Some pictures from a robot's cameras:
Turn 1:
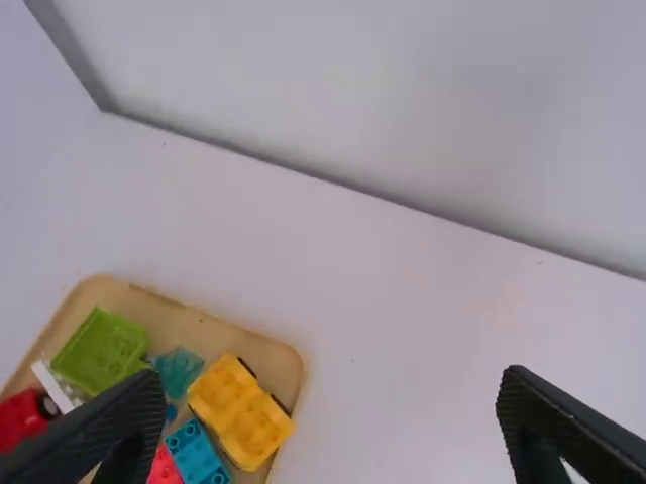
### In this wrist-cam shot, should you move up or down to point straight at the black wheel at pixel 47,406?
Down

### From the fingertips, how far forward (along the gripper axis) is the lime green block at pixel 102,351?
0.210 m

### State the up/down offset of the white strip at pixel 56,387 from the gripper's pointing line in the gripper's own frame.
Down by 0.196 m

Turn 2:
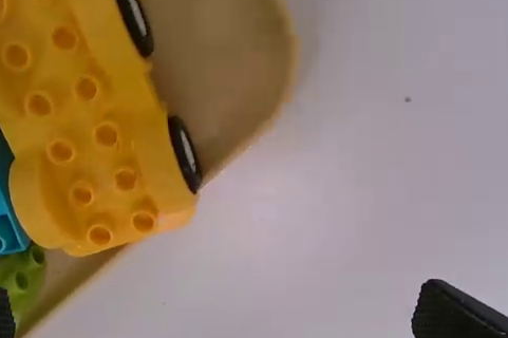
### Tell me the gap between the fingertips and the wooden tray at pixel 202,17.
0.095 m

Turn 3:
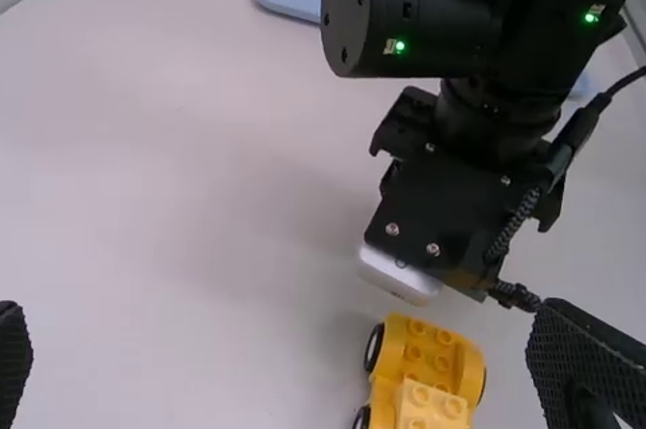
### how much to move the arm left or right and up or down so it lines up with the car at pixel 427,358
Right by 0.080 m and down by 0.164 m

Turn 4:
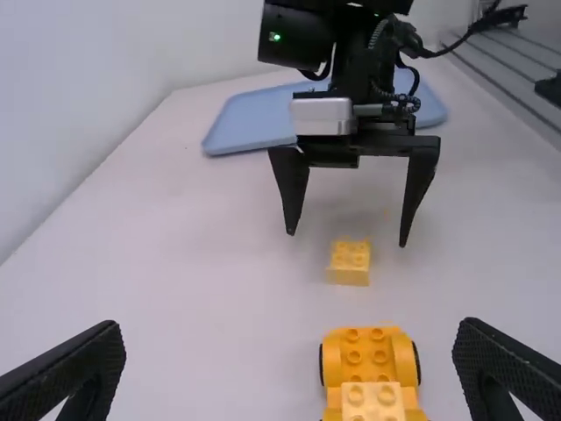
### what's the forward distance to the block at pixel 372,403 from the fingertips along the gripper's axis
0.047 m

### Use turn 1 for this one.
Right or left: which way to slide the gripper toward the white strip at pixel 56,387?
Left

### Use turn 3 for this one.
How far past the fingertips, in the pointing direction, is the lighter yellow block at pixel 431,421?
0.091 m

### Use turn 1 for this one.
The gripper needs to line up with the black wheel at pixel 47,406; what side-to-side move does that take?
Left by 0.260 m

